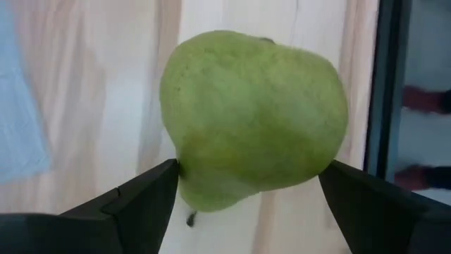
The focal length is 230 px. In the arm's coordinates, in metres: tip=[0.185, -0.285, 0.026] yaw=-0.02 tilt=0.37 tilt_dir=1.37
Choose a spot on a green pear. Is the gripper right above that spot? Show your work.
Green pear: at (254, 116)
Spot straight below the gripper: (248, 169)
Offset right in the picture ≈ -0.003 m
Offset up in the picture ≈ 0.023 m
Picture right, in the arm's axes = (cos(yaw), sin(yaw)) = (cos(-0.02), sin(-0.02)) = (1.000, -0.020)
Picture up, in the arm's axes = (-sin(yaw), cos(yaw)) = (0.020, 1.000)
Move = offset right × picture right + offset up × picture up = -0.003 × (1.000, -0.020) + 0.023 × (0.020, 1.000) = (-0.003, 0.023) m
Goal = tip + move = (0.185, -0.285) + (-0.003, 0.023) = (0.182, -0.262) m
Distance to move = √((-0.003)² + 0.023²) = 0.023 m
Lined up (within 0.02 m)? 0.023 ≥ 0.02, so no
